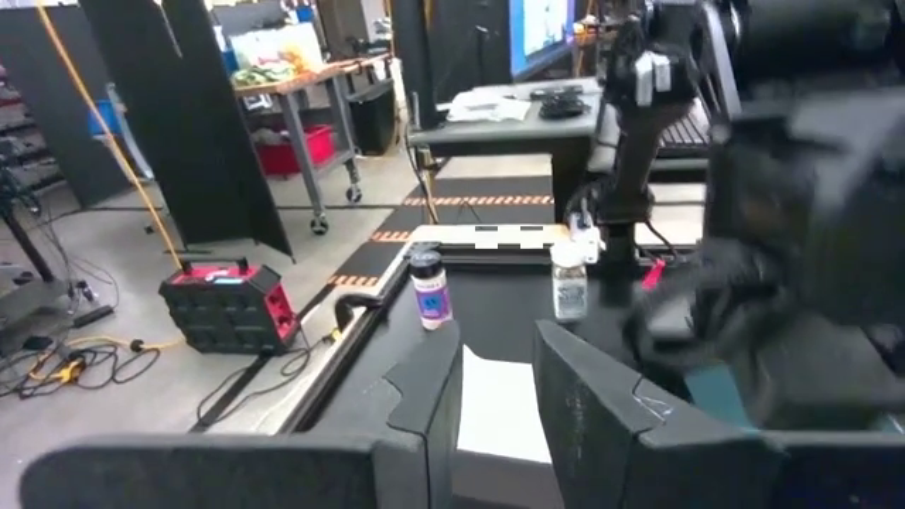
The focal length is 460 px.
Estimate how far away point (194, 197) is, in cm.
306.9
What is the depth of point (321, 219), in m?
3.184
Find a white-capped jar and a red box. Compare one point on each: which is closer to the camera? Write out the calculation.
White-capped jar: pixel (567, 253), depth ≈ 61.5 cm
Red box: pixel (275, 154), depth ≈ 313.2 cm
Comparison: 61.5 < 313.2
Closer to the camera: white-capped jar
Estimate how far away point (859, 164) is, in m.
0.144
